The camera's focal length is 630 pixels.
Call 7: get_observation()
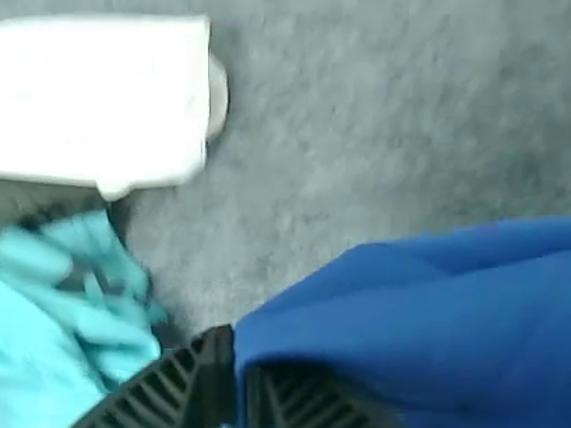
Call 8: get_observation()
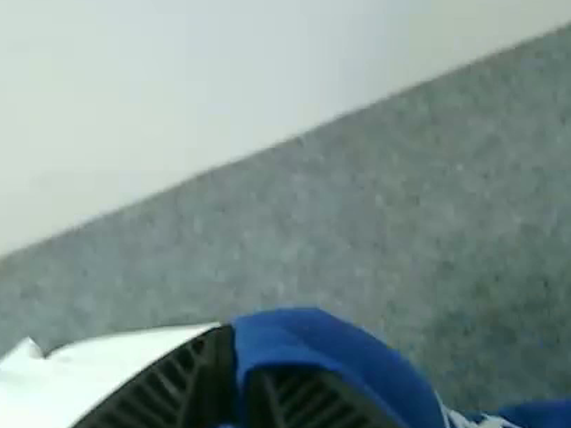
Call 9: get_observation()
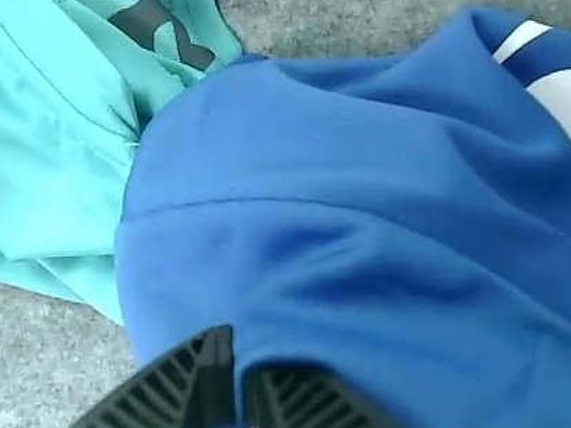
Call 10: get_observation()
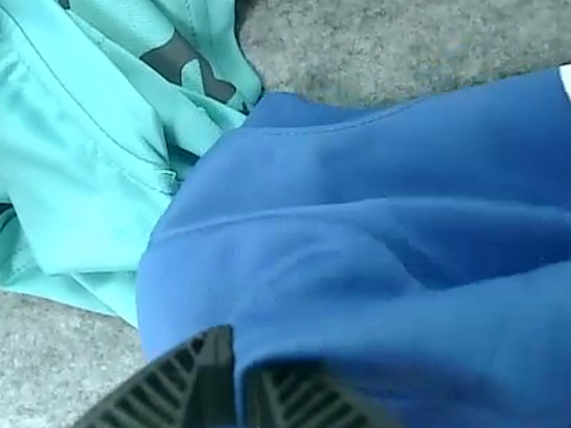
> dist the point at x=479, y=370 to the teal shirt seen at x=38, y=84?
It's about 171 mm.
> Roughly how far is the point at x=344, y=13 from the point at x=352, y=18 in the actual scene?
Just about 4 mm.
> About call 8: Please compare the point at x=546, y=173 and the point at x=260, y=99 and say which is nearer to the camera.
The nearer one is the point at x=546, y=173.
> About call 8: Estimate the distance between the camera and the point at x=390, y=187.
483 mm or so.
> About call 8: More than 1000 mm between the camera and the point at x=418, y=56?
Nope.
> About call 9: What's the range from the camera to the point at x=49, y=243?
Somewhere near 199 mm.
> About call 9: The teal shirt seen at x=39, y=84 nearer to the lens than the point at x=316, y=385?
Nope.
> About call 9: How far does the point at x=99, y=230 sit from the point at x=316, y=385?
My estimate is 107 mm.
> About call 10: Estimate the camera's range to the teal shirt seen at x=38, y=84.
About 217 mm from the camera.
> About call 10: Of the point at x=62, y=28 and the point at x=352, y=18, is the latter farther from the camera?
Yep.
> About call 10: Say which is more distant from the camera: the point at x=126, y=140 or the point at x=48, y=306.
The point at x=48, y=306 is farther.
